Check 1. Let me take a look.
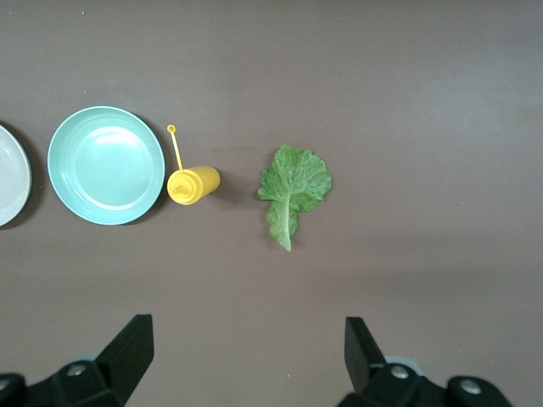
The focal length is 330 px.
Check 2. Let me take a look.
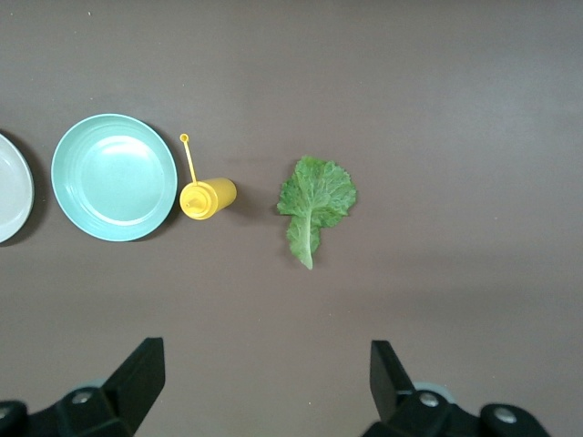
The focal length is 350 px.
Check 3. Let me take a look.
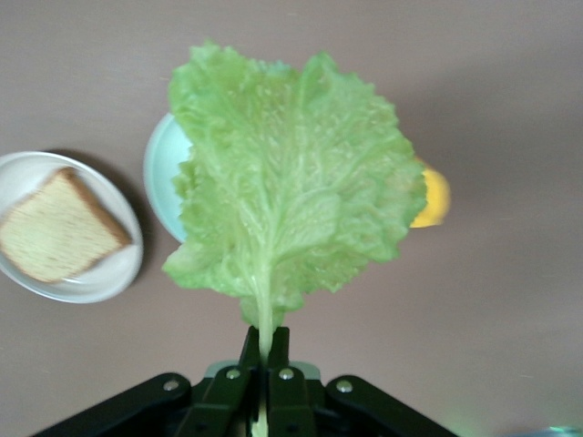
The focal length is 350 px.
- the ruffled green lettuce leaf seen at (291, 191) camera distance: 16.3 cm
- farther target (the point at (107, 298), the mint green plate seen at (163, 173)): the point at (107, 298)
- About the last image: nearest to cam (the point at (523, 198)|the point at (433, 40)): the point at (433, 40)
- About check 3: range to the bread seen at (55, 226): 40.7 cm
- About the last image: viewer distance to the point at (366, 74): 36.5 cm
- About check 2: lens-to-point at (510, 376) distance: 60.9 cm
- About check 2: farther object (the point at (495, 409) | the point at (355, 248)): the point at (355, 248)
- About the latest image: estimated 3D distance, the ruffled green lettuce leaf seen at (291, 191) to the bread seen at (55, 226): 36.9 cm
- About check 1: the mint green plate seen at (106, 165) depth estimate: 56.8 cm
